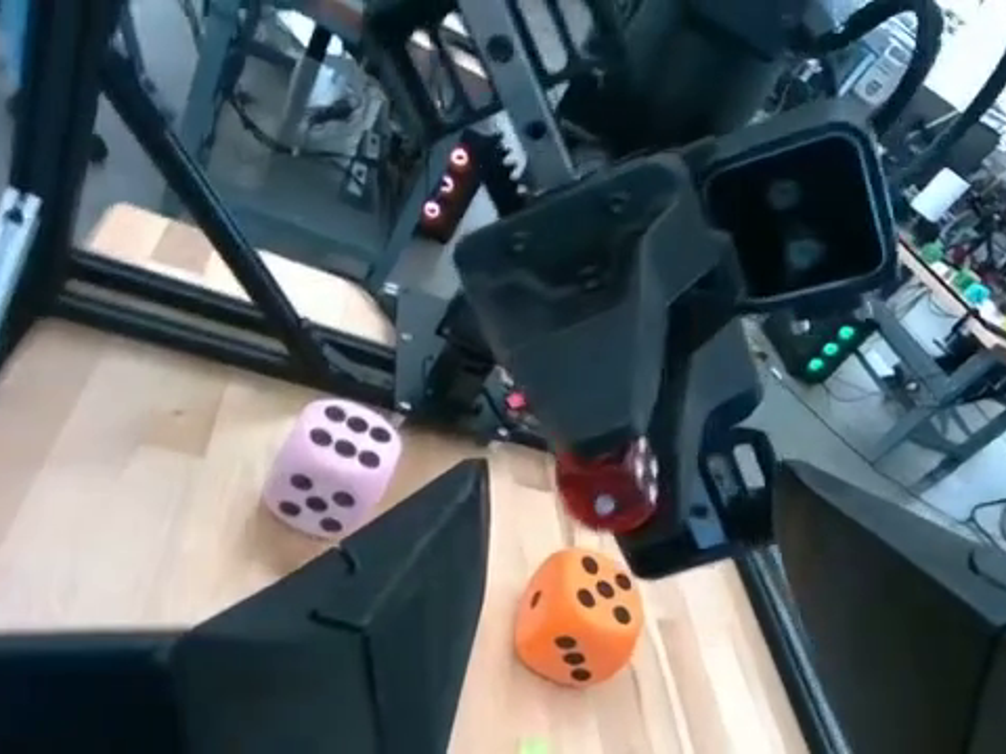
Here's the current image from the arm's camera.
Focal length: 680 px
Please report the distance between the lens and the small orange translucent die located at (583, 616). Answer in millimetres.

Roughly 515 mm.

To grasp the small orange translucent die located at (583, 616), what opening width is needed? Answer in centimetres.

About 10.0 cm across.

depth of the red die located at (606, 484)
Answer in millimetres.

127 mm, roughly.

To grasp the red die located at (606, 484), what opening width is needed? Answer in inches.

Around 0.7 in across.

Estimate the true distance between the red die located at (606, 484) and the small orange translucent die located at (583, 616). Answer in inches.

They're about 16.6 in apart.

